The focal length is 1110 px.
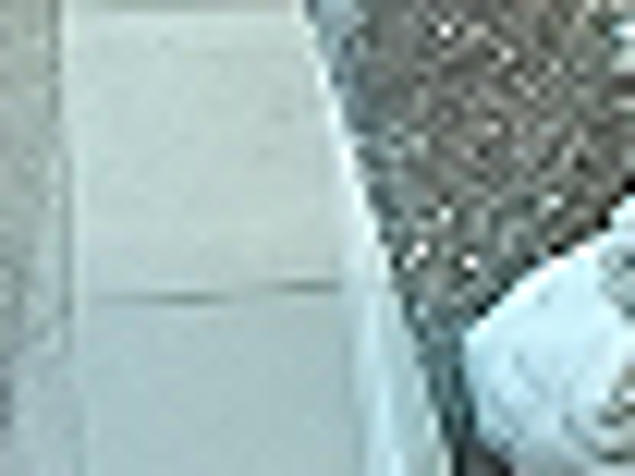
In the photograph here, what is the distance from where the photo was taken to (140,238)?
179.8 cm

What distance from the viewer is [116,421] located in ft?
5.361

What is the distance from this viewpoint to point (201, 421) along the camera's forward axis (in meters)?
1.672

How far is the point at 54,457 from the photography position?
1.460 metres

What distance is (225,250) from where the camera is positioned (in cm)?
182.2

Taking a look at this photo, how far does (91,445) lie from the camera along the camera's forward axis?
1595 millimetres

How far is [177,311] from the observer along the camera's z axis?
1757 mm

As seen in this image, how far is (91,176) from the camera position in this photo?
1786mm

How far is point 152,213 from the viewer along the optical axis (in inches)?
71.85
